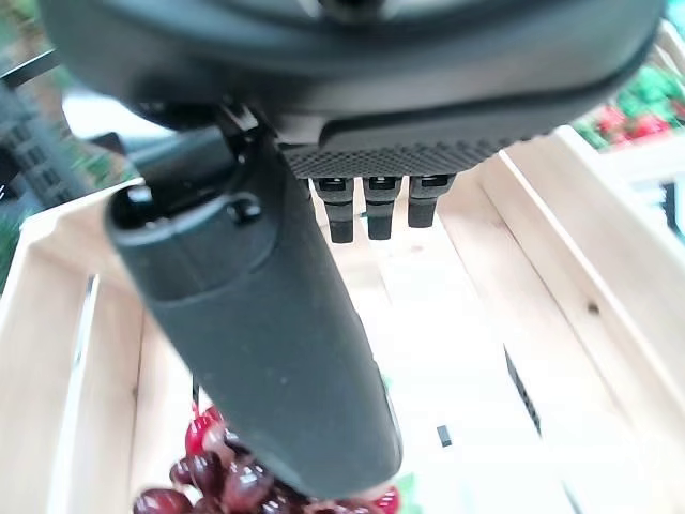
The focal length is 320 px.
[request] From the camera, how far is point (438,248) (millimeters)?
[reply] about 289 millimeters
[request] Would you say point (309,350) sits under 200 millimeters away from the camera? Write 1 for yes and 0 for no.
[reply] 1
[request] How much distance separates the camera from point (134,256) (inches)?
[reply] about 2.1 inches
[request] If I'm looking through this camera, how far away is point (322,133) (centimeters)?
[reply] about 5.8 centimeters
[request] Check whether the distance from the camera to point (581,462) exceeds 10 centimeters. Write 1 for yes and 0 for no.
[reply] 1
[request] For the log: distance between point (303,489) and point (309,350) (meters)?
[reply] about 0.055 meters
